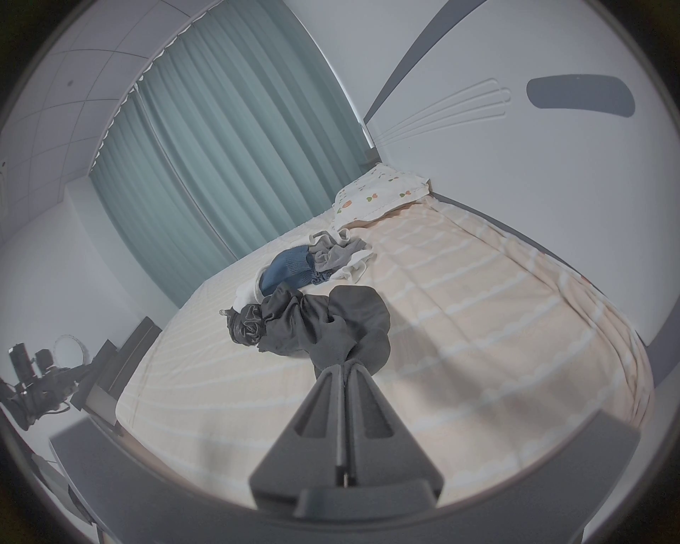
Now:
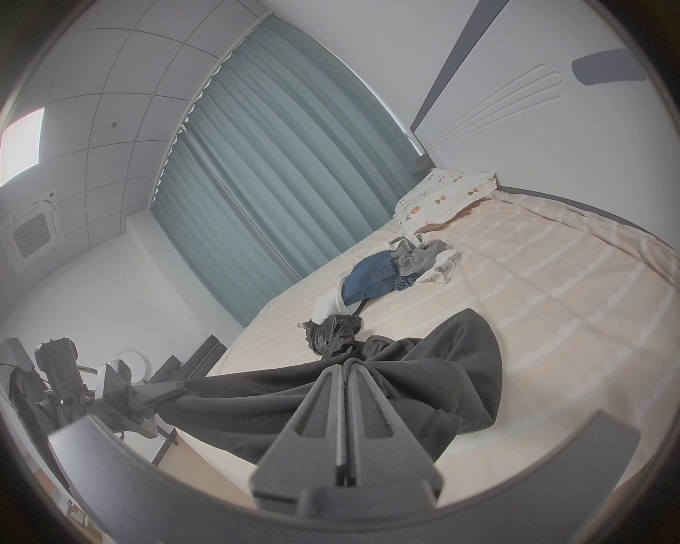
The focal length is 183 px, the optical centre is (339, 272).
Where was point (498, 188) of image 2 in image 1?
[430, 194]
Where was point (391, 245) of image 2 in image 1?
[312, 240]
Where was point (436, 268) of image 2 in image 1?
[348, 267]
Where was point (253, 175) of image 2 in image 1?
[197, 145]
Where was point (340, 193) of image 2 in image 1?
[284, 175]
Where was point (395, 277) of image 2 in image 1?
[311, 271]
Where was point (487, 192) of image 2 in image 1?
[418, 196]
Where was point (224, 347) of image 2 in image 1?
[159, 330]
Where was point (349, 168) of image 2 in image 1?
[297, 150]
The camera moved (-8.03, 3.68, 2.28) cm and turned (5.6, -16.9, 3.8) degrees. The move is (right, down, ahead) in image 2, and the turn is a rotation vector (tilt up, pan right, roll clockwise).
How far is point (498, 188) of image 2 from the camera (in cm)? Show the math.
Match in image 1: (430, 194)
Lens distortion: too large to triangulate
Depth by eye: about 48.8 cm
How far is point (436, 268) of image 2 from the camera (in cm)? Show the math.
Match in image 1: (348, 267)
Lens distortion: too large to triangulate
Depth by eye: about 42.0 cm
